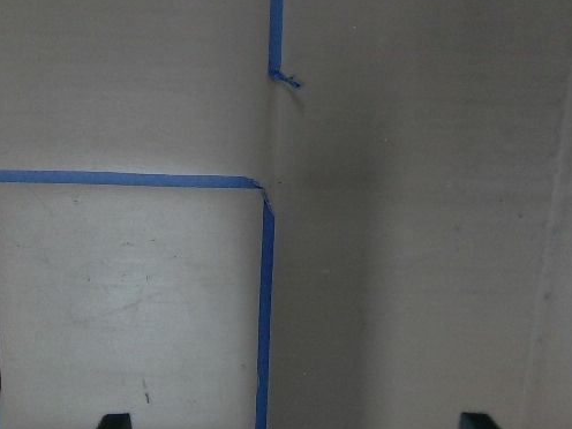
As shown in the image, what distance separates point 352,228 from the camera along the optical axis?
1.482 ft

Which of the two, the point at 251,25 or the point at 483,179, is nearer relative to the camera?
the point at 251,25

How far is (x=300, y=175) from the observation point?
441 mm

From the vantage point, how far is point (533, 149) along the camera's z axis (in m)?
0.451

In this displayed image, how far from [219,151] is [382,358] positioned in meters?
0.230

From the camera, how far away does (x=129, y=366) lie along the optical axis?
18.07 inches

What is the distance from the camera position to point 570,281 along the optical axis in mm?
474

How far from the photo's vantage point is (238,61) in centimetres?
42.2

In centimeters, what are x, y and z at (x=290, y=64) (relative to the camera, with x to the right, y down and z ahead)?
(0.3, -11.9, 42.5)

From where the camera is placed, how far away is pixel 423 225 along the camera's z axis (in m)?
0.455

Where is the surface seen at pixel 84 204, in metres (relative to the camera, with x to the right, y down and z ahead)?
(-0.166, -0.008, 0.433)

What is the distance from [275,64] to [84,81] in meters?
0.151

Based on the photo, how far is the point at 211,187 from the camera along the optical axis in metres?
0.438

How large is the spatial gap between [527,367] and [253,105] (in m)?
0.336

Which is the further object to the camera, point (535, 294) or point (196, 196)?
point (535, 294)

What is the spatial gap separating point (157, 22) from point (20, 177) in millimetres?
166

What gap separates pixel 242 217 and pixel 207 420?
18.9 centimetres

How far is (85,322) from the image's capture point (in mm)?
449

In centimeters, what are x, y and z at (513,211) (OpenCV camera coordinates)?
(19.2, -0.2, 45.9)

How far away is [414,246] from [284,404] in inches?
7.16
